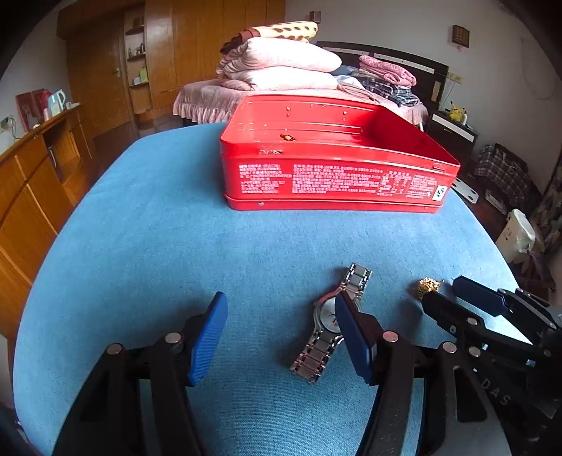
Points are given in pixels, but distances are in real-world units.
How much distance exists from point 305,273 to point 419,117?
2113 millimetres

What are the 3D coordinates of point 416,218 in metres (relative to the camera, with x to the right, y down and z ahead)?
(0.143, -0.022, 0.196)

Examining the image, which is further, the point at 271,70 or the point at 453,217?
the point at 271,70

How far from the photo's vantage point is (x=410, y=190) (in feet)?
0.592

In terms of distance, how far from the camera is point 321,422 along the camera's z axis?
0.272 ft

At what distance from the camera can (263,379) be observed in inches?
3.96

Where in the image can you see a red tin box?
[333,175]

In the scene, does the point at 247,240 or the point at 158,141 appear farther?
the point at 158,141

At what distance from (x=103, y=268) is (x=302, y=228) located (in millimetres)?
184

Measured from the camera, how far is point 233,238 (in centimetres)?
17.1

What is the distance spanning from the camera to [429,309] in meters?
0.115

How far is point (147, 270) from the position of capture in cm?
14.6

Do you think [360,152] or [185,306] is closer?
[185,306]

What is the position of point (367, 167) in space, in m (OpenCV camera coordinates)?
(0.072, -0.060, 0.163)

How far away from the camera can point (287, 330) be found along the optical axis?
121 millimetres

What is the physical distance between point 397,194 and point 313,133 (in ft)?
0.692

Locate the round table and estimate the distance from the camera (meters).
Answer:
[140, 228], 0.176 meters

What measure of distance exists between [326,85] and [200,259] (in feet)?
4.463

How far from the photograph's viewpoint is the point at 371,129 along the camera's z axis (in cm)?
33.6

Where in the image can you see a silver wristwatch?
[328, 324]
